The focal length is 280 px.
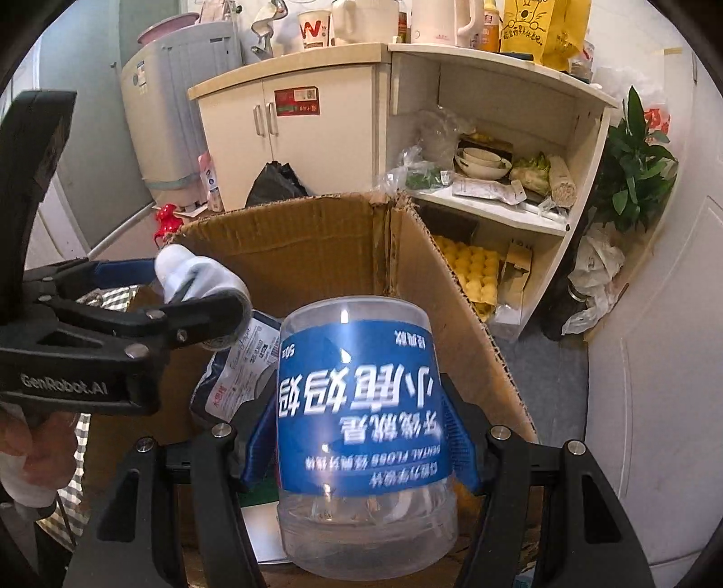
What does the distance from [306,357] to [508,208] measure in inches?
25.71

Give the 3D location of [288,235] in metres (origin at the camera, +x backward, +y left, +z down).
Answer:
(-0.251, 0.069, -0.064)

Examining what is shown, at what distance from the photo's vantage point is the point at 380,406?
3.03 inches

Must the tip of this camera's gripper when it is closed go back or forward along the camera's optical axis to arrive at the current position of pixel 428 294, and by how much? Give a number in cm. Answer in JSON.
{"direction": "forward", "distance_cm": 7.5}

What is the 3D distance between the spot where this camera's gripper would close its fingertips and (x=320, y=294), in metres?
0.193

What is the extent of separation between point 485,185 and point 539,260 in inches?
12.71

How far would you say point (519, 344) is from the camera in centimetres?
84.3

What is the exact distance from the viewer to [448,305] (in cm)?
16.9

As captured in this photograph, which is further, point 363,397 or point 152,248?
point 152,248

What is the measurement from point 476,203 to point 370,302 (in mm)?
608

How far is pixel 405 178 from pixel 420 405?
0.586 m

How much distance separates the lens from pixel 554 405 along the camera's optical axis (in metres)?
0.685

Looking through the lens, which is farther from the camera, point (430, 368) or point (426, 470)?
point (430, 368)

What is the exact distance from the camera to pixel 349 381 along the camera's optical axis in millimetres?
80

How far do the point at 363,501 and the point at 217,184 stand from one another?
1.147m

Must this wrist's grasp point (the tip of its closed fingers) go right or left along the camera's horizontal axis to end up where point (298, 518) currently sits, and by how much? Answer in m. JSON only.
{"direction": "left", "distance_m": 0.020}

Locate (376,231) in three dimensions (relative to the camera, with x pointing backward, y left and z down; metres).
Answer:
(-0.259, -0.014, -0.069)

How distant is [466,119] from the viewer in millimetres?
556

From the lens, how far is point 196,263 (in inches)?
4.28

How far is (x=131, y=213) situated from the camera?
1030 mm

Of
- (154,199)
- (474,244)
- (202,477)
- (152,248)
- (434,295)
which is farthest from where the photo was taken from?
(152,248)

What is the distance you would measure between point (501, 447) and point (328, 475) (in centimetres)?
5.1

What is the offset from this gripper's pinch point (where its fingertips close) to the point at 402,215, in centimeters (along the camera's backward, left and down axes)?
(-10.4, -3.4, -11.3)

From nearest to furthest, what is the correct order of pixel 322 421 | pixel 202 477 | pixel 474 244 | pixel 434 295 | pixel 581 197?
pixel 202 477, pixel 322 421, pixel 434 295, pixel 581 197, pixel 474 244

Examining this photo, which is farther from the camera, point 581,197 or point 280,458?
point 581,197

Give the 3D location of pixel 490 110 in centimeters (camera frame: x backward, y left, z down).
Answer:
(-65.9, -41.1, -61.5)

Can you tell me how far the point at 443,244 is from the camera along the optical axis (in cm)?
91.2
